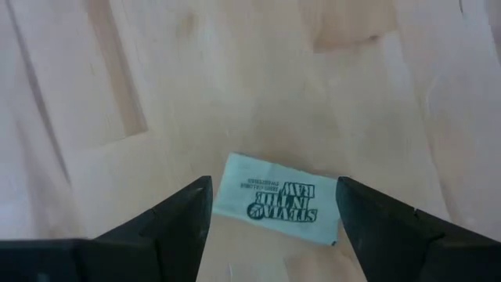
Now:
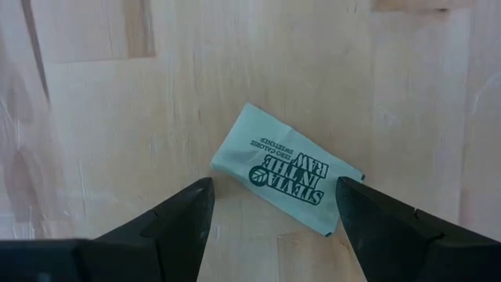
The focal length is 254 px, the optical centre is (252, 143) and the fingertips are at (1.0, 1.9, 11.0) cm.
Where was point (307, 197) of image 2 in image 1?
[303, 217]
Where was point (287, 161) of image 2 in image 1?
[276, 193]
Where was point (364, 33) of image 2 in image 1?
[313, 72]
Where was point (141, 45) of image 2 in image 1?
[135, 124]
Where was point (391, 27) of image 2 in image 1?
[335, 62]
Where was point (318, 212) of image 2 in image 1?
[317, 227]
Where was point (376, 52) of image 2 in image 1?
[327, 84]
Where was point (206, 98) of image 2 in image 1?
[195, 156]
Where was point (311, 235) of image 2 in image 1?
[314, 250]
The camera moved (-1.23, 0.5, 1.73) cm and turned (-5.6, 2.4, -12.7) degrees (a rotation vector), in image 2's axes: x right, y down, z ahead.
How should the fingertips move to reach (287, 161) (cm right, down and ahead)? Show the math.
Same point in image 1: (276, 193)
Lens distortion: small
With the camera's turn undone = (276, 193) rotated by (5.6, -2.4, 12.7) degrees = (256, 171)
Disparity in x = 256 - 287 = -31 px
Pixels from centre = 256 - 252 = 4 px
Depth = (focal length · move right - pixels from centre · move ahead) / disparity = (254 · (-1.23) - 4 · 1.73) / (-31) = (-312.42 - 6.92) / (-31) = -319.34 / (-31) = 10.3 cm
Right of the camera = (x - centre x) · depth / focal length = (287 - 252) · 10.3 / 254 = 1.4 cm
Down from the camera = (y - centre y) · depth / focal length = (161 - 143) · 10.3 / 254 = 0.7 cm
From the fingertips = (right, down, depth) - fingertips = (1.4, 0.7, 10.3) - (1.0, 1.9, 11.0) = (0.4, -1.2, -0.7) cm
Between the fingers? maybe
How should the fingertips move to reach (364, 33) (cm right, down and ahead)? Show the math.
Same point in image 1: (313, 72)
Lens distortion: small
With the camera's turn undone = (313, 72) rotated by (5.6, -2.4, 12.7) degrees = (321, 60)
Disparity in x = 321 - 364 = -43 px
Pixels from centre = 321 - 252 = 69 px
Depth = (focal length · move right - pixels from centre · move ahead) / disparity = (254 · (-1.23) - 69 · 1.73) / (-43) = (-312.42 - 119.37) / (-43) = -431.79 / (-43) = 10.0 cm
Right of the camera = (x - centre x) · depth / focal length = (364 - 252) · 10.0 / 254 = 4.4 cm
Down from the camera = (y - centre y) · depth / focal length = (33 - 143) · 10.0 / 254 = -4.3 cm
From the fingertips = (right, down, depth) - fingertips = (4.4, -4.3, 10.0) - (1.0, 1.9, 11.0) = (3.4, -6.2, -1.0) cm
Between the fingers? no
